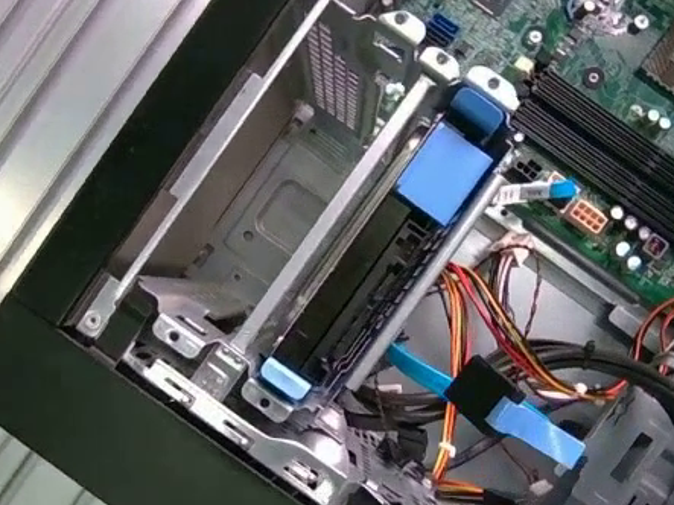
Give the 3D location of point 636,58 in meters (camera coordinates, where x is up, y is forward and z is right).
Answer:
(0.106, 0.337, 0.164)

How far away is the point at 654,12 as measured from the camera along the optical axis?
0.339 metres

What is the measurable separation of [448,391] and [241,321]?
14.4 centimetres

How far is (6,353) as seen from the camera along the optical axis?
177 mm

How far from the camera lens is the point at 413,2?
1.115 ft

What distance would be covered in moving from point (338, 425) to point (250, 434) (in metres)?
0.100

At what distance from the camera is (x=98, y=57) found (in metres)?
0.359

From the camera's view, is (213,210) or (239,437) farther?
(213,210)

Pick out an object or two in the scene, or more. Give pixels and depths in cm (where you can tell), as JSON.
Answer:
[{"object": "flat blue cable", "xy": [420, 370]}, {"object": "disk", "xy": [352, 300], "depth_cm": 19.5}]

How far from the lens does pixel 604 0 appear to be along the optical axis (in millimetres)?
337

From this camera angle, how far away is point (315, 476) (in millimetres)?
178

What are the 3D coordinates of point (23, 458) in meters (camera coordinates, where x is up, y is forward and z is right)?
(-0.123, 0.347, -0.188)

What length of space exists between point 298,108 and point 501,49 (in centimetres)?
11.6

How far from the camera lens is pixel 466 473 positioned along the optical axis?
33.9 centimetres

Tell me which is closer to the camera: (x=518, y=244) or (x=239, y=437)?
(x=239, y=437)

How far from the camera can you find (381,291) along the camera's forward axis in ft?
0.645

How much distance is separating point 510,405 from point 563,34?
265 millimetres

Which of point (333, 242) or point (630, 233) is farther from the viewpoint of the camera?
point (630, 233)
